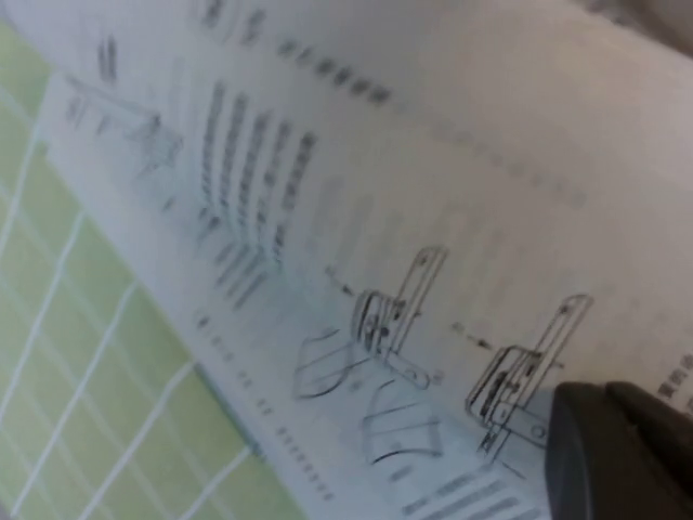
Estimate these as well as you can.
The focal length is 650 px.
Which lies at the greater depth: the spot at pixel (41, 423) or the spot at pixel (92, 329)? Answer in JSON.
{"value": "spot at pixel (41, 423)"}
From this vantage point, how far off is the spot at pixel (127, 281) in cm? No need to be exact. Answer in JSON.
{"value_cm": 30}
From where the camera stands, is the spot at pixel (168, 451) or the spot at pixel (53, 455) closer? Answer in JSON.
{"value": "spot at pixel (168, 451)"}
Could you estimate how far the spot at pixel (103, 501) is from the camera in cm? No need to be exact. Answer in JSON.
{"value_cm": 35}
How far away does the spot at pixel (89, 309) sit from the point where this was shot in cm? No need to be exact. Answer in JSON.
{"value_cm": 32}
